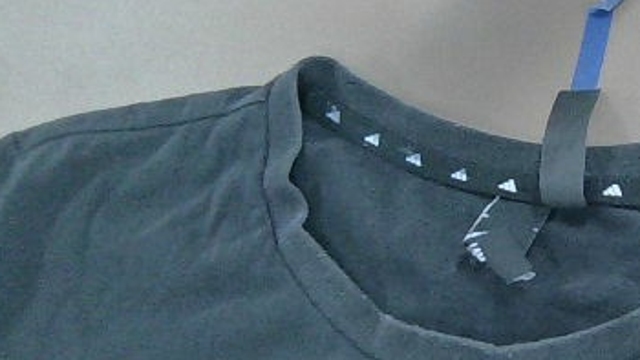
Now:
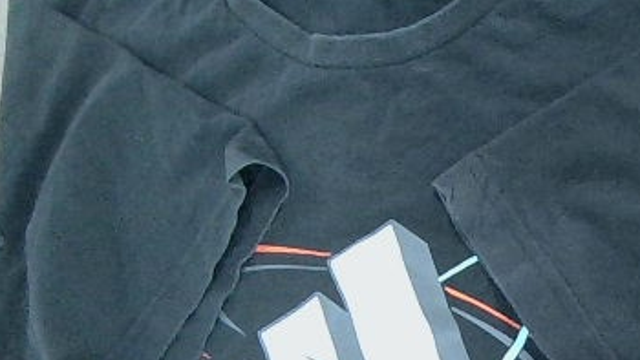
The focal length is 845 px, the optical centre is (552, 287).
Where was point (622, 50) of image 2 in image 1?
out of view
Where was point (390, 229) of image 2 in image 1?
out of view
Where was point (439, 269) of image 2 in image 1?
out of view
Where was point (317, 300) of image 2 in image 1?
out of view
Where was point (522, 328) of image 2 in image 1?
out of view
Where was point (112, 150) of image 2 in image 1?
out of view
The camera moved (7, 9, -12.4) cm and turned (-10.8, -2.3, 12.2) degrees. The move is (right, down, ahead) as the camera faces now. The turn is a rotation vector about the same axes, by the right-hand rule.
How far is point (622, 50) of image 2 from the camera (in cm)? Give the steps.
Same point in image 1: out of view, so can't triangulate
Depth ≈ 37.8 cm
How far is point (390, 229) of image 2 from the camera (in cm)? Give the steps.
Same point in image 1: out of view, so can't triangulate
Depth ≈ 39.9 cm
